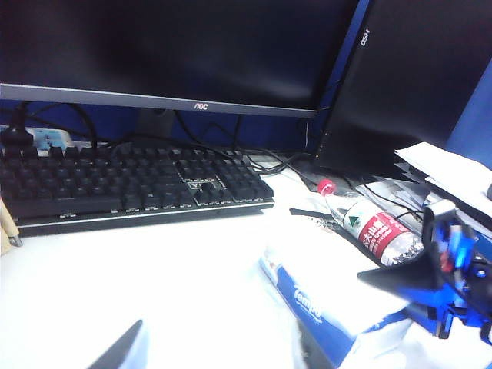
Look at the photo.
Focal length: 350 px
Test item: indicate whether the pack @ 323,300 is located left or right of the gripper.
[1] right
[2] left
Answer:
[1]
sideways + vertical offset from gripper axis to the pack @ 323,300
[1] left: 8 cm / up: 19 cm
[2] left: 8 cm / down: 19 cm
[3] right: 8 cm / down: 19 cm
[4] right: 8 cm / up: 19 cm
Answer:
[3]
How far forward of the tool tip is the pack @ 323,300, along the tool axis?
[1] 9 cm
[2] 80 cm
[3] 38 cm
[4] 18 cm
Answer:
[4]
